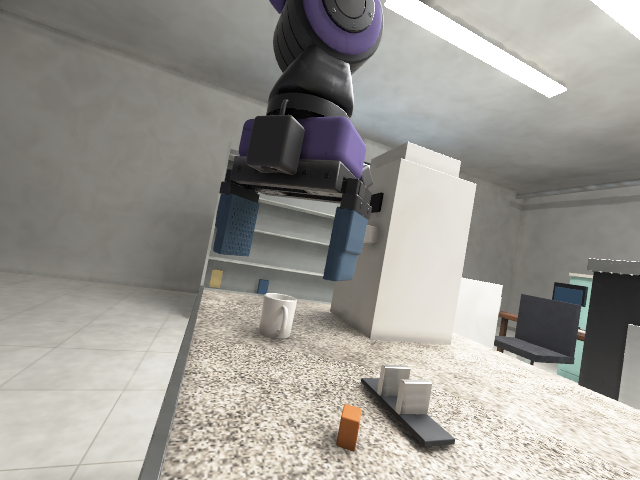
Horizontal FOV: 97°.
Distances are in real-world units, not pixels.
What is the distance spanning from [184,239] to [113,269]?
1.08 meters

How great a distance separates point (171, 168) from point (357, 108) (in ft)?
10.46

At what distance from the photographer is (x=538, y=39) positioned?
278.3cm

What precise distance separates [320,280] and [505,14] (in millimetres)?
3491

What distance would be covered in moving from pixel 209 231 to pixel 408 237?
447.6 cm

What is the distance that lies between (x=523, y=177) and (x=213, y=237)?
21.659 ft

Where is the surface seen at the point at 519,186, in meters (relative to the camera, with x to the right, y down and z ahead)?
(4.854, -1.302, 6.859)

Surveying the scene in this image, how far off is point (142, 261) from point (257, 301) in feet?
14.05

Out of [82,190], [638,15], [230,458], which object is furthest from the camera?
[82,190]

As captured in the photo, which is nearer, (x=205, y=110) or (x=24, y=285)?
(x=24, y=285)

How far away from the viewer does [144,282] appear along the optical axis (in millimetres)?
4453

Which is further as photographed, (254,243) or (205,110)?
(205,110)

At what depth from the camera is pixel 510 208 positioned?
7.23 metres

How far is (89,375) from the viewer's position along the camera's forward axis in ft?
5.95

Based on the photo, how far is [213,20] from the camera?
3315mm

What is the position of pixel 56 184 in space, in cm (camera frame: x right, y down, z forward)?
(-378.4, -79.7, 404.8)

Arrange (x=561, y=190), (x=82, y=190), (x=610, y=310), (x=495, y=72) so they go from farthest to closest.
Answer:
(x=561, y=190) > (x=82, y=190) > (x=495, y=72) > (x=610, y=310)

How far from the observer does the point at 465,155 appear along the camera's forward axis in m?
5.69

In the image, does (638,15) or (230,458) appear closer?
(230,458)

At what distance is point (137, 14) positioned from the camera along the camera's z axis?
344.3 cm

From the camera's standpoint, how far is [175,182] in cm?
457.4

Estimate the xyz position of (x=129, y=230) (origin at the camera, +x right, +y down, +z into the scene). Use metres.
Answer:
(-2.952, -0.147, 4.368)

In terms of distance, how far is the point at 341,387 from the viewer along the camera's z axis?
46.7 centimetres
